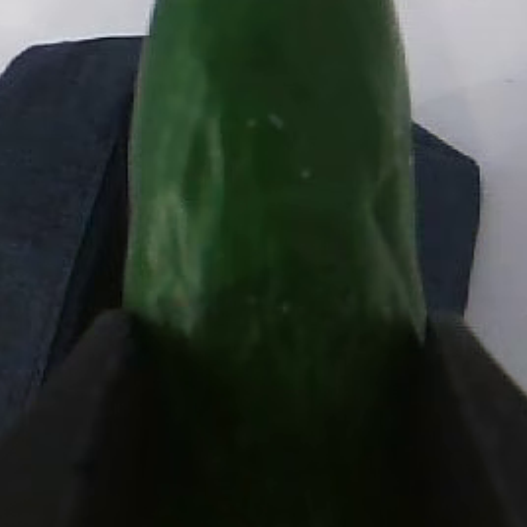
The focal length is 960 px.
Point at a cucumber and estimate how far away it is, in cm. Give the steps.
Pixel: (272, 262)
Edges: (129, 253), (414, 246)
Span in pixels = √((414 − 129)² + (253 − 246)²) = 285 px
Real span ≈ 3.3 cm
Distance from the camera = focal length × real span / span in pixels = 960 × 3.3 / 285 = 11.1 cm
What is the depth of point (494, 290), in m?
0.400
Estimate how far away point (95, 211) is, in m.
0.285
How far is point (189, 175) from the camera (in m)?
0.105
